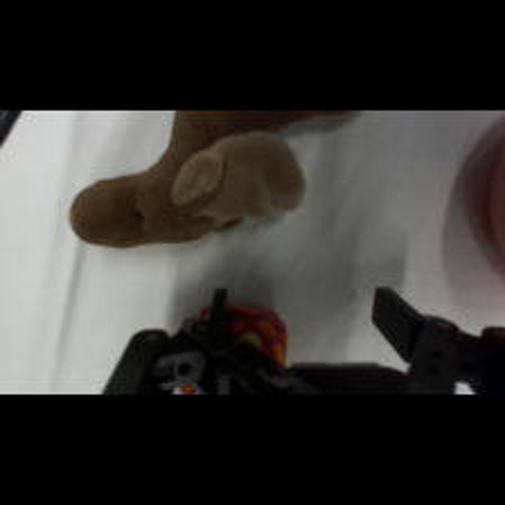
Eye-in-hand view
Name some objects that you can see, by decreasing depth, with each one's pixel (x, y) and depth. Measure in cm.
red round object: [262, 328], 15.5 cm
brown plush moose: [217, 170], 11.5 cm

